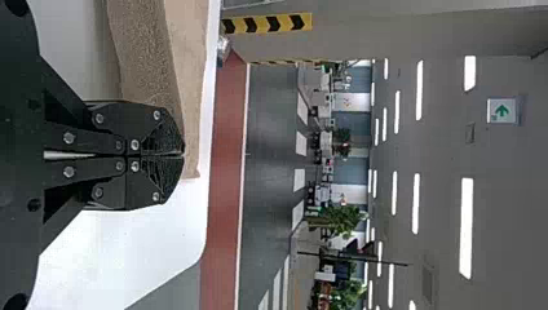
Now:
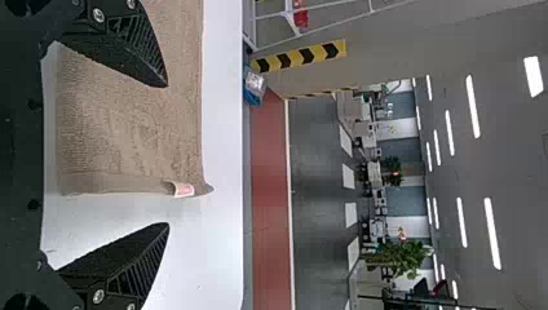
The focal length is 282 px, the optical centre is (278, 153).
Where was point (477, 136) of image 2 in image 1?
[418, 118]
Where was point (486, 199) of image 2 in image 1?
[416, 174]
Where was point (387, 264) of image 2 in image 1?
[326, 225]
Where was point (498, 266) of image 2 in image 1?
[415, 231]
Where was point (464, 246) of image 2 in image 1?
[393, 213]
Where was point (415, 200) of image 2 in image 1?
[359, 171]
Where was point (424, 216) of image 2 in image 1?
[365, 185]
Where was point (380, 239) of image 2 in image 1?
[323, 203]
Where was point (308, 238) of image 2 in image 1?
[257, 200]
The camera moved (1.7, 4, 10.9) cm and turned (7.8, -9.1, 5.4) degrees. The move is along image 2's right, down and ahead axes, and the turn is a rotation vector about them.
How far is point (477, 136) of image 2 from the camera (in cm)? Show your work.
In image 1: (418, 118)
Lens distortion: small
With the camera's turn undone = (418, 118) rotated by (-7.8, 9.1, -5.4) degrees = (474, 139)
Shift in x = 474 - 477 = -3 px, too small to triangulate
Depth by eye: about 546.3 cm
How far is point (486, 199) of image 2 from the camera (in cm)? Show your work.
In image 1: (416, 174)
Lens distortion: small
With the camera's turn undone = (416, 174) rotated by (-7.8, 9.1, -5.4) degrees = (483, 200)
Shift in x = 483 - 486 = -3 px, too small to triangulate
Depth by eye: about 525.0 cm
